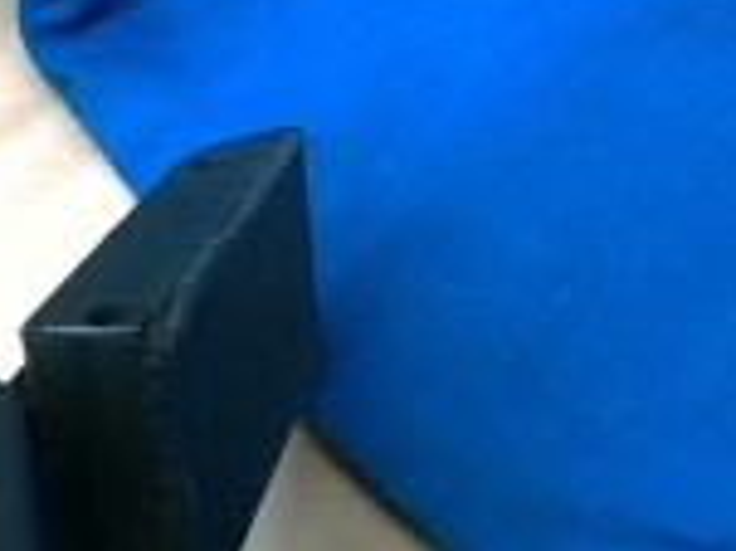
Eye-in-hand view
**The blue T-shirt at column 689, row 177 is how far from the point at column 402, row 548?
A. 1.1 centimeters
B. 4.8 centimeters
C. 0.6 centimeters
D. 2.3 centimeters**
B

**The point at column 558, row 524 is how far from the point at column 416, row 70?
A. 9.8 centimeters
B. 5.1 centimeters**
B

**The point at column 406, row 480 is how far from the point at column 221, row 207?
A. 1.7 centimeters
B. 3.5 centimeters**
B

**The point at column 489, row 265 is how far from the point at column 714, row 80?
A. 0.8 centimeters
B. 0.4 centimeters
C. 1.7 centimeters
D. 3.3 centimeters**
D

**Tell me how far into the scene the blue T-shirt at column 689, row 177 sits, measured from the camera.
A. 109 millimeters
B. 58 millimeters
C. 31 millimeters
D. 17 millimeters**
A

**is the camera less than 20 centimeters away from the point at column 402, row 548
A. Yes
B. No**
A

